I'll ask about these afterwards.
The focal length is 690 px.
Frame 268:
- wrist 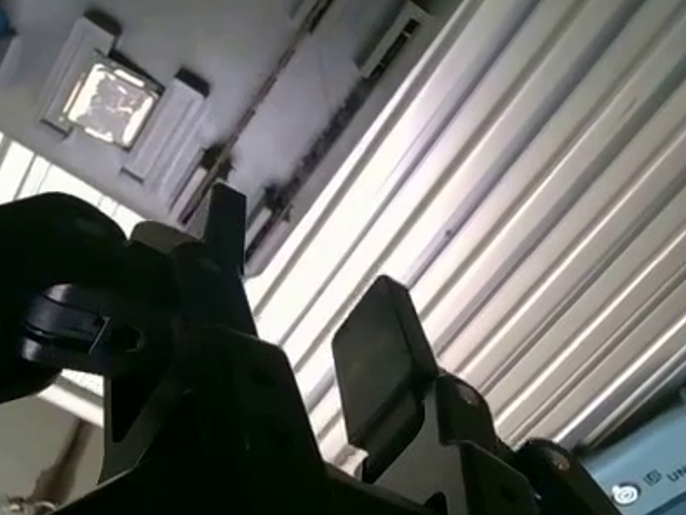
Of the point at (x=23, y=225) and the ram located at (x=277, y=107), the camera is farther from the ram located at (x=277, y=107).
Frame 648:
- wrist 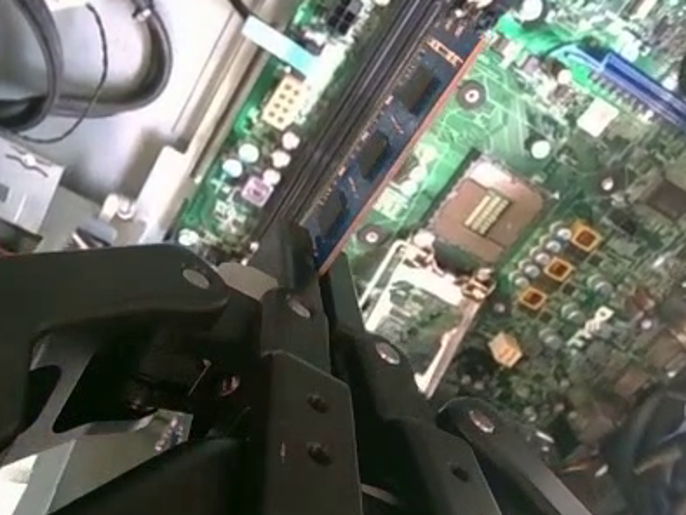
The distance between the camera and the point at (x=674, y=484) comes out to twenty-eight centimetres.
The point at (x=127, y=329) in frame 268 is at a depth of ten centimetres.
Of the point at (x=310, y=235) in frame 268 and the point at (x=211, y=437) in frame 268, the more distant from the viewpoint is the point at (x=310, y=235) in frame 268.
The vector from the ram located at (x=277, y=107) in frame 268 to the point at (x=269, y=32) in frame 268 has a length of three centimetres.
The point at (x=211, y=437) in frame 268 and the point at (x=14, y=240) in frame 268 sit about four centimetres from each other.
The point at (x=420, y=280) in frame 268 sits thirty-eight centimetres from the camera.
